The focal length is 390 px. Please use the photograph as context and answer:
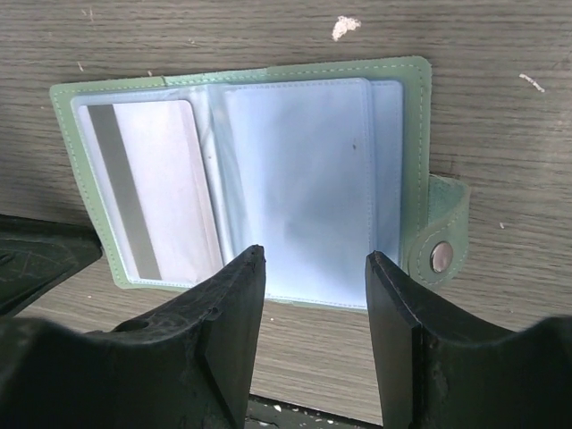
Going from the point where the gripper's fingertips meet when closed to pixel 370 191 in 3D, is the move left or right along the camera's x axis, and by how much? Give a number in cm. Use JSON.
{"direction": "right", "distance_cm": 2.2}

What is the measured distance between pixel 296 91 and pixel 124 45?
0.250 feet

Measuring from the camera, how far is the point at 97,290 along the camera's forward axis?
0.23 m

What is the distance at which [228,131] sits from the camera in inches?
6.32

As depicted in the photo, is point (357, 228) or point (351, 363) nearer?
point (357, 228)

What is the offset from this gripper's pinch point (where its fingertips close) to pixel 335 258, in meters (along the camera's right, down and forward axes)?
(0.010, 0.002, 0.016)

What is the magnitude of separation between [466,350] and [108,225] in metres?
0.19

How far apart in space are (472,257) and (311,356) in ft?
0.32

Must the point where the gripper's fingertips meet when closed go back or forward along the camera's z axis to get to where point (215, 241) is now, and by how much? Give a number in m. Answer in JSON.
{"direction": "forward", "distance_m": 0.034}

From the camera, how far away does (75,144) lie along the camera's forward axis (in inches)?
7.64

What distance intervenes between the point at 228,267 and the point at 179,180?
6.7 cm

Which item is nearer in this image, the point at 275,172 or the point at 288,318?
the point at 275,172

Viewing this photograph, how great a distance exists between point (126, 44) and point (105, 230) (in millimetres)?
92

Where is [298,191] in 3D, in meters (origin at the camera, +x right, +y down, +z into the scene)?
(0.005, -0.009, 0.159)

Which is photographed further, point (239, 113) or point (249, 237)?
point (249, 237)

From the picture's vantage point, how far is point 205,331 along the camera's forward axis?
0.258 feet

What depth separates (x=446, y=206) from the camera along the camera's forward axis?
14.2cm

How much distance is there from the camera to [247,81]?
151 mm

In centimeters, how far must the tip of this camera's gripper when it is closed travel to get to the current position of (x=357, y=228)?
2.3

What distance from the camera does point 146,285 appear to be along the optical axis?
0.21 meters

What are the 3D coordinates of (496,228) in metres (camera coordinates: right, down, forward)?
(0.080, 0.005, 0.140)

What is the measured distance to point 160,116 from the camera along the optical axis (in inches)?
6.61

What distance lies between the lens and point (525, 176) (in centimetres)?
13.0

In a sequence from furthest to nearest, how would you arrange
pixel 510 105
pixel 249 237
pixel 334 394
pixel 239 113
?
pixel 334 394 → pixel 249 237 → pixel 239 113 → pixel 510 105

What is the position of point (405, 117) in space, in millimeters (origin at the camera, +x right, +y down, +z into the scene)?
(43, -35, 136)

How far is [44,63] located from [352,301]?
174mm

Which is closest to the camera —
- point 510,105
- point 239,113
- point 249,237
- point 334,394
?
point 510,105
